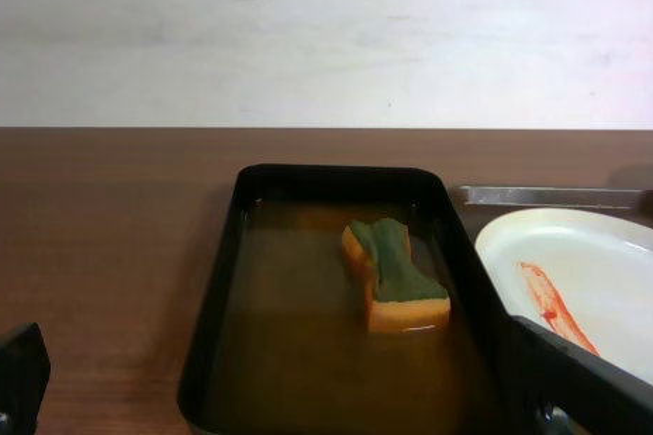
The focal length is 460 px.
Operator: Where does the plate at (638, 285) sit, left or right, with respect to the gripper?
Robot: Right, judging by the image.
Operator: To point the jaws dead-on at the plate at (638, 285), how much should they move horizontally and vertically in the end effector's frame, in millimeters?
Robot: It's 282 millimeters to the right and 154 millimeters down in the gripper's frame.
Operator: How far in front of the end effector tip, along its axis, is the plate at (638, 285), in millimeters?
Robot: Approx. 211 millimeters.
